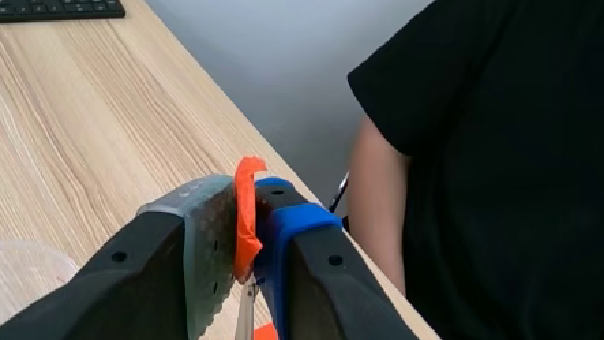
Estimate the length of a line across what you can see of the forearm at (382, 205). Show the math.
True size ≈ 7.7 cm
Edge pixels: (347, 204), (403, 206)
Apparent size = √((403 - 347)² + (206 - 204)²) = 56 px
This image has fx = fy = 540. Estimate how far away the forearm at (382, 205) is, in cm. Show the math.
Depth = focal length × true size / apparent size = 540 × 7.7 / 56 = 74.2 cm
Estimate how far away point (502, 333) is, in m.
0.659
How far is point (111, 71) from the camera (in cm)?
64.5
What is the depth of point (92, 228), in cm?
47.7
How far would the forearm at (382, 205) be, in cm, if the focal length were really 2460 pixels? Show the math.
Depth = focal length × true size / apparent size = 2460 × 7.7 / 56 = 338.2 cm
